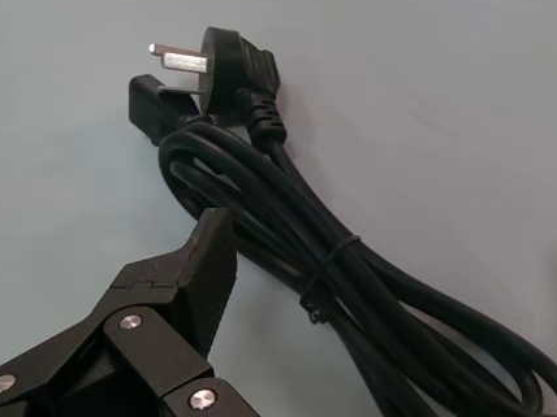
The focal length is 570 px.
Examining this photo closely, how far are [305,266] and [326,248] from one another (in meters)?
0.013

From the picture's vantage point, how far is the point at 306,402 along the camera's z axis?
21.6 cm

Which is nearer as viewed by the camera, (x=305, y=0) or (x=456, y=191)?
(x=456, y=191)

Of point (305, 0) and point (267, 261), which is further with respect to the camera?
point (305, 0)

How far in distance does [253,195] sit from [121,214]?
3.42 inches

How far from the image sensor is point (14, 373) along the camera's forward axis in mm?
105

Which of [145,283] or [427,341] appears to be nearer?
[145,283]

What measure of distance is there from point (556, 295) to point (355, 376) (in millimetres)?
81

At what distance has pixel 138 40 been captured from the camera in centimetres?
31.5

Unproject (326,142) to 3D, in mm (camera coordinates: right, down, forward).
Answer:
(22, -30, 255)

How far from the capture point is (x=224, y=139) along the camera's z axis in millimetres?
221

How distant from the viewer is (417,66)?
255mm

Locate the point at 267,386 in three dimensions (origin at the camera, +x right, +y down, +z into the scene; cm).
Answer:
(-0.3, 6.8, 22.3)

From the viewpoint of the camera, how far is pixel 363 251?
0.668ft

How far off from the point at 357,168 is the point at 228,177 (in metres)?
0.059

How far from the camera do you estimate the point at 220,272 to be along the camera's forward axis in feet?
0.493

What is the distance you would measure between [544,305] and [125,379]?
0.506 feet

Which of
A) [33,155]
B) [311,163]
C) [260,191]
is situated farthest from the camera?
[33,155]

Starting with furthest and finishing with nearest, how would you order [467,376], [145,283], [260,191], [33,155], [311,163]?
[33,155] > [311,163] > [260,191] > [467,376] > [145,283]

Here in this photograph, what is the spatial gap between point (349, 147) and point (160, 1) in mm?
146

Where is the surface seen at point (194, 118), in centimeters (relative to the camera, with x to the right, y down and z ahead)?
(-3.5, -3.9, 25.4)

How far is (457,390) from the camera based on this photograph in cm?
17.2

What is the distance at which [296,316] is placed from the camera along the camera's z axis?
9.04 inches
